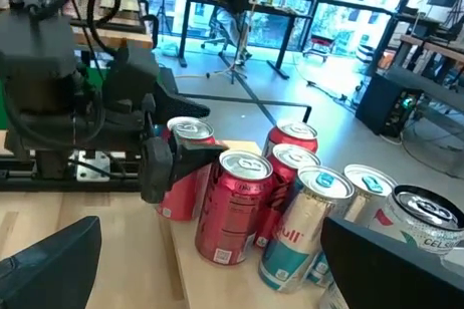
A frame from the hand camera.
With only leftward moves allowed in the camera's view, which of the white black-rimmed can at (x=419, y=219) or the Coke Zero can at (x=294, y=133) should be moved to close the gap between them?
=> The white black-rimmed can.
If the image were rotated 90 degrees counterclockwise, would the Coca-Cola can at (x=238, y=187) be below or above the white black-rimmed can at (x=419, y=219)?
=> Below.
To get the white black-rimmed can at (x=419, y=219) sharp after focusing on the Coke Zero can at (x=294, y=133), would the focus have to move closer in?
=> Yes.
